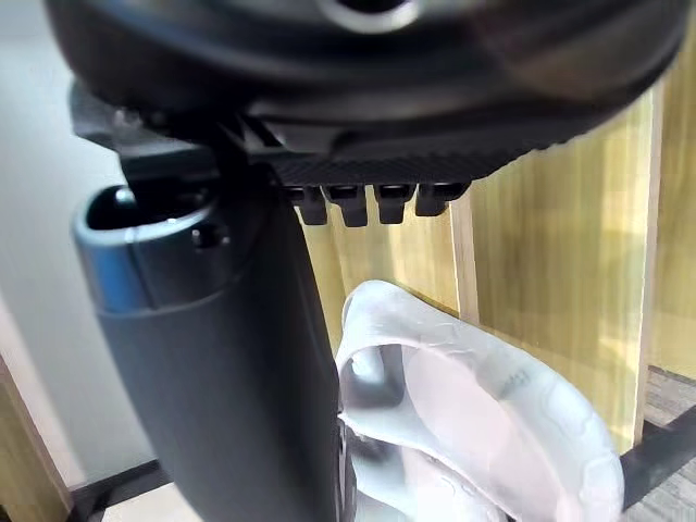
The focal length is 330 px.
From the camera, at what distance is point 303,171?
7.2 centimetres

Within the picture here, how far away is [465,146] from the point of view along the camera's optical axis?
63mm

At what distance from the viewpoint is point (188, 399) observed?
0.190 ft

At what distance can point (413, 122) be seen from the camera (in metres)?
0.058

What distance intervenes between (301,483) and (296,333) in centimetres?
3.3

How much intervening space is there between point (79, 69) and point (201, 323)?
0.043 meters

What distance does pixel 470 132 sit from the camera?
0.059 meters

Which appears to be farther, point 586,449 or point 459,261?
point 459,261

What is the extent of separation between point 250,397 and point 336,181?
0.050 m

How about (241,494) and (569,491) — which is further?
(569,491)

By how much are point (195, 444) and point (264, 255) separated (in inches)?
1.51

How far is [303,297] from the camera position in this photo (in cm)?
6.7

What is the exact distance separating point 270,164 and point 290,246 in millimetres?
18

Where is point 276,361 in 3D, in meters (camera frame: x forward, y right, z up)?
(0.061, -0.015, -0.018)

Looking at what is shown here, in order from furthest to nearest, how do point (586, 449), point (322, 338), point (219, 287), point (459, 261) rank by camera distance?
point (459, 261) > point (586, 449) > point (322, 338) > point (219, 287)

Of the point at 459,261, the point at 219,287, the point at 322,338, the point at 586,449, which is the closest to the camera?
the point at 219,287

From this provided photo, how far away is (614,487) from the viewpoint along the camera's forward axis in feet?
0.397

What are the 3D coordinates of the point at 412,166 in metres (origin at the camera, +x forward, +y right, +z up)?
(0.071, 0.012, 0.021)

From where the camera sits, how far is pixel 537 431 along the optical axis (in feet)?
0.432

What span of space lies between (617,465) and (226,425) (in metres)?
0.149

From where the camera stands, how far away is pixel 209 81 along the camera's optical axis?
5.1 centimetres

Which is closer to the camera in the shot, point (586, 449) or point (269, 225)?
point (269, 225)

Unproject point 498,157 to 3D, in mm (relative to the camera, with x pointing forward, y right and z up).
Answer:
(65, 28, 21)
